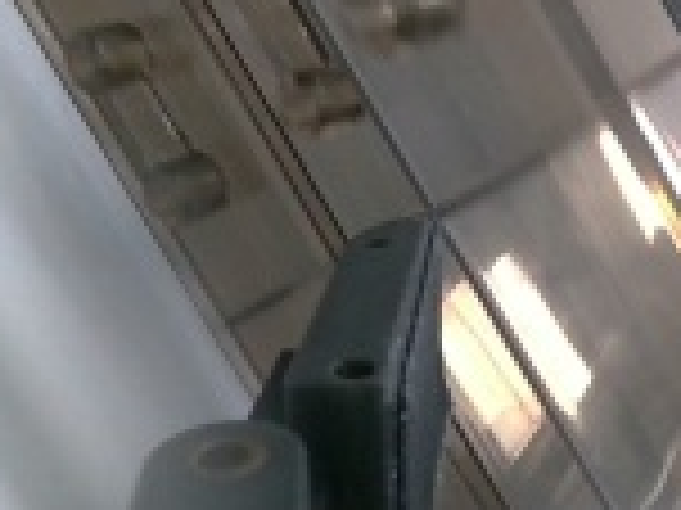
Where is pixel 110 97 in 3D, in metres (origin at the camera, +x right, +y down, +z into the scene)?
(-0.036, -0.026, 0.168)

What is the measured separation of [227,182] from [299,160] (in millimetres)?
16

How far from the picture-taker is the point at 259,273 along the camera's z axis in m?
0.174

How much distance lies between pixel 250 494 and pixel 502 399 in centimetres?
8.9

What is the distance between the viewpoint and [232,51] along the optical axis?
160 mm

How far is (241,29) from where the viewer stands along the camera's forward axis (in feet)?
0.516

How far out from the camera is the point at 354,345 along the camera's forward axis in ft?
0.261

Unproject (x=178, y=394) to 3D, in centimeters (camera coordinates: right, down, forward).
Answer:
(-2.7, 2.4, 17.7)

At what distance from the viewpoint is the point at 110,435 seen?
6.54 inches

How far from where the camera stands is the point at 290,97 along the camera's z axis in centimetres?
15.5

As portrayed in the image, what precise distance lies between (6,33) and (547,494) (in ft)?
0.402

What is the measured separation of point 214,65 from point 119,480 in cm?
6.8

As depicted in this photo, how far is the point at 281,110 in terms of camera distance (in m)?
0.158

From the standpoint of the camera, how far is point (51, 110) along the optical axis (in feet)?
0.600

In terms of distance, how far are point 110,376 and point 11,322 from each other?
0.058 feet

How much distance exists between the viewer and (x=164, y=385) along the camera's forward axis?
0.176m

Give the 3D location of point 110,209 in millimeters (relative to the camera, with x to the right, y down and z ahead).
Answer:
(-39, -8, 182)
